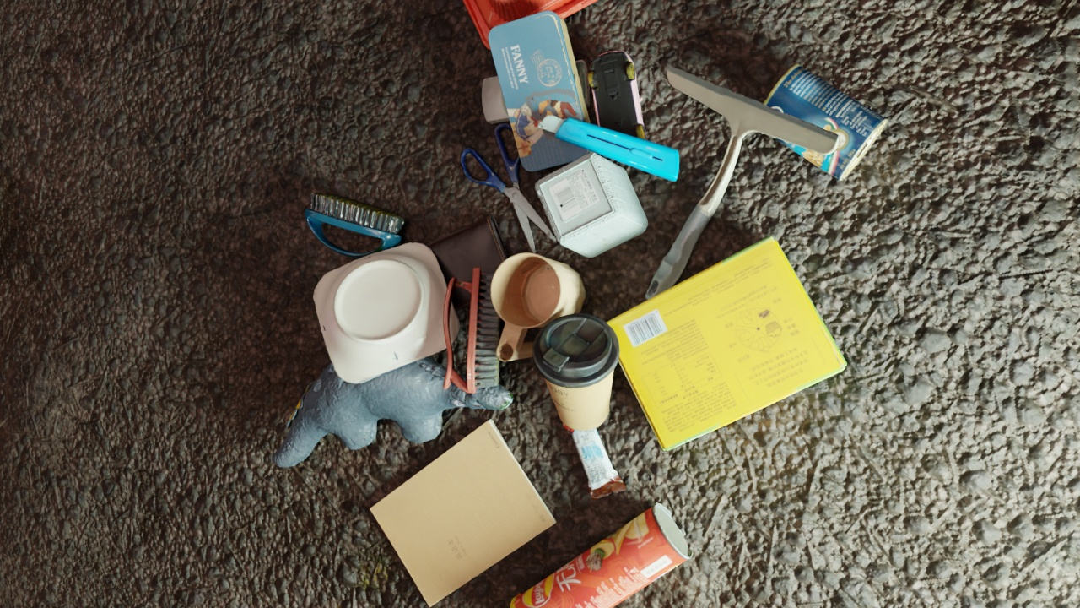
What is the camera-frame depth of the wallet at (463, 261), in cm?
98.0
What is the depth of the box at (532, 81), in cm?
89.7
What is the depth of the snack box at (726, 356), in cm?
84.2
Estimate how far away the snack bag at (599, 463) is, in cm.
91.2
